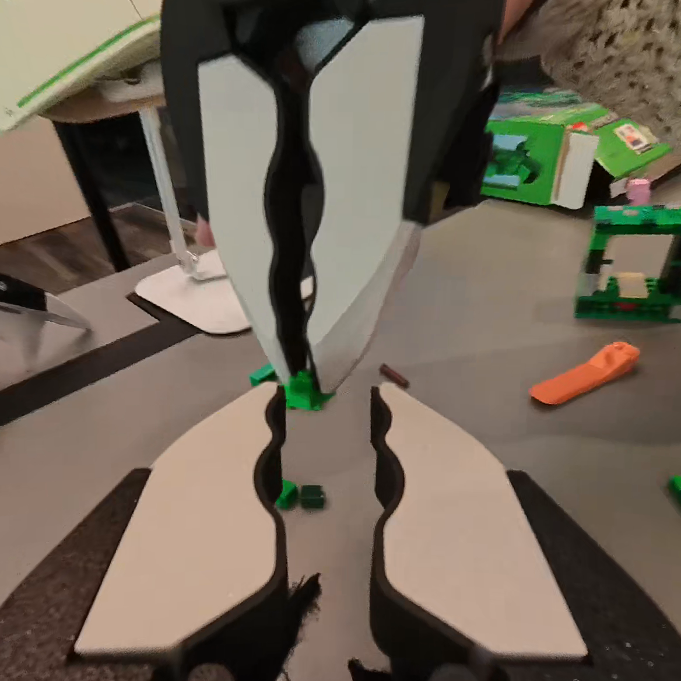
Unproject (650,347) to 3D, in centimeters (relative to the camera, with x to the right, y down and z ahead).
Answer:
(19.5, 0.8, 30.5)

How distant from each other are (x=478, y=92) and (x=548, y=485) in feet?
0.564

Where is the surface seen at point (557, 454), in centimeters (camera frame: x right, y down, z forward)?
(10.9, 6.0, 23.3)

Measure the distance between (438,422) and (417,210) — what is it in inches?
2.03

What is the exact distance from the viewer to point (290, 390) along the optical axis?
0.490 ft

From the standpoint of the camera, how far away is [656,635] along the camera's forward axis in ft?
0.196

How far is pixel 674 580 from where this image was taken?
0.171 meters

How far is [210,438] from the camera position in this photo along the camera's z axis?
0.327 feet

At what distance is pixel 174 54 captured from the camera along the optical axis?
14.7 cm

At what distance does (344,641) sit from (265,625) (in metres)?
0.120

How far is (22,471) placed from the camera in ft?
0.845

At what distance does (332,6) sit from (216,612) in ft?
0.458

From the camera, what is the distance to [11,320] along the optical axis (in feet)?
1.104

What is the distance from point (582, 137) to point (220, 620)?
0.528 metres

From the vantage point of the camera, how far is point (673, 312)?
0.322 meters

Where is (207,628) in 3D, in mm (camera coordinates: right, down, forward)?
(-18, 40, 58)

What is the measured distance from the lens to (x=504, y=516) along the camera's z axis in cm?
8.0
